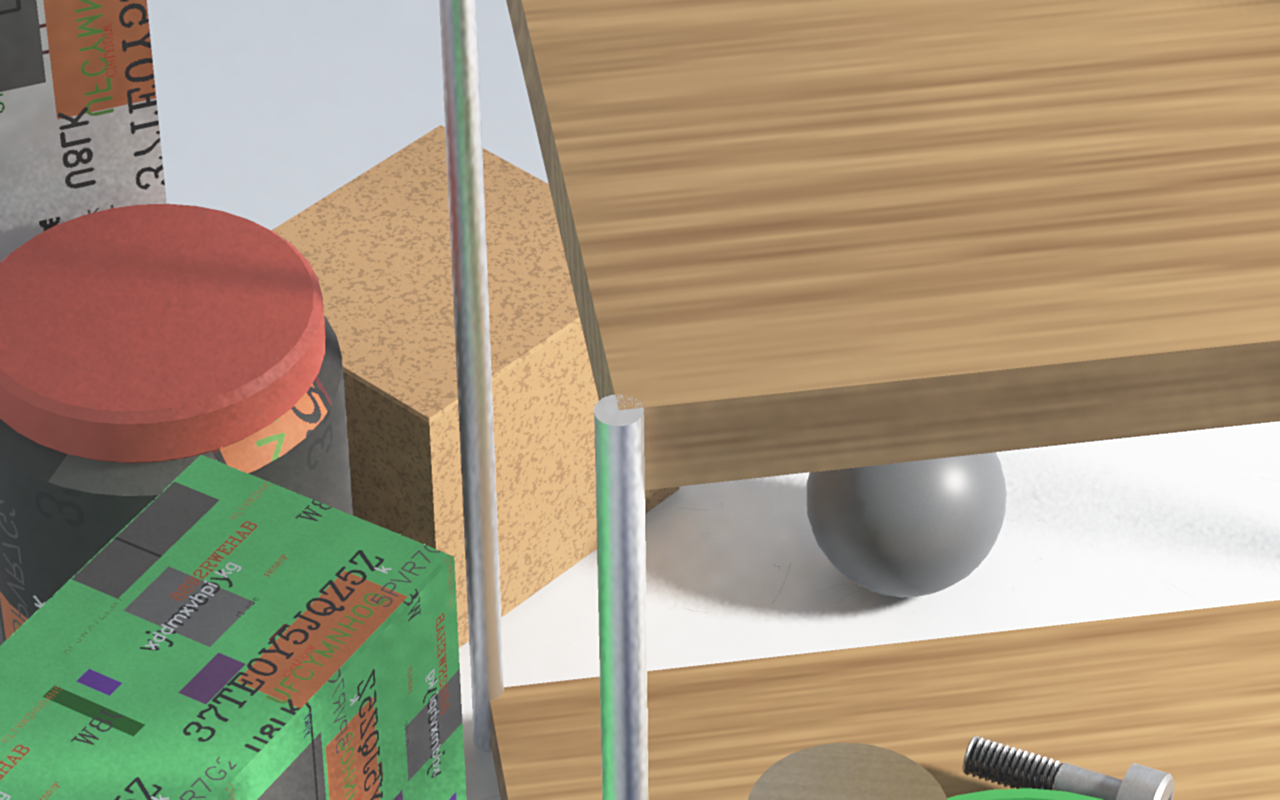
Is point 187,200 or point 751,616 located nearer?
point 751,616

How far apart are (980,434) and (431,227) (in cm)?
41.1

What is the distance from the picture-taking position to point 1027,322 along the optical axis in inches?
28.71

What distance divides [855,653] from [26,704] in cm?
34.8

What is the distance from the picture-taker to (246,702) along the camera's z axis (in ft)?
2.557

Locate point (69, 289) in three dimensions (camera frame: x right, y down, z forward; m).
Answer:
(-0.131, -0.025, 1.005)

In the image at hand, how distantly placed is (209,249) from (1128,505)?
10.84 inches

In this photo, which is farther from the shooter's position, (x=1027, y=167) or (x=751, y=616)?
(x=751, y=616)

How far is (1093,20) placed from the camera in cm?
79.7

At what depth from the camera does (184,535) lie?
81.4 cm

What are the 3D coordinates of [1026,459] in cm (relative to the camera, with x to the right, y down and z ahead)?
(10.3, 1.6, 117.1)

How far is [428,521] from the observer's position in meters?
1.084

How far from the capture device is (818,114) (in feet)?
2.544

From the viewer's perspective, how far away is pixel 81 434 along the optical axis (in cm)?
97.5

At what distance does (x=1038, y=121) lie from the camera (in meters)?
0.773

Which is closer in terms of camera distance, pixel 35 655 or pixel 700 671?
pixel 35 655

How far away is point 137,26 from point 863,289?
0.324 meters
